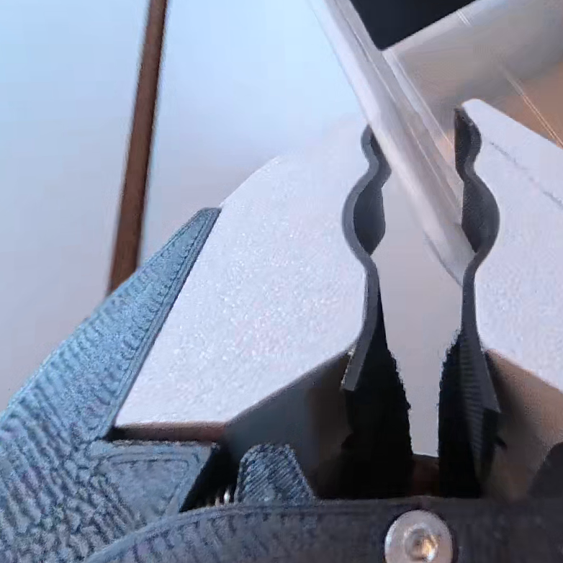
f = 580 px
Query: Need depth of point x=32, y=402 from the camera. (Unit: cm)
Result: 7.9 cm
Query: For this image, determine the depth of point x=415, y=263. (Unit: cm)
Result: 22.8 cm
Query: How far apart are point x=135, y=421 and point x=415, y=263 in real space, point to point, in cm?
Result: 17.0 cm
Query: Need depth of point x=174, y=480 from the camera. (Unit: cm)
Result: 6.8 cm
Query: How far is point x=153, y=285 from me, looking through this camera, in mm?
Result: 89 mm
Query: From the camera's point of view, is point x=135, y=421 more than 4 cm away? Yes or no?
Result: yes
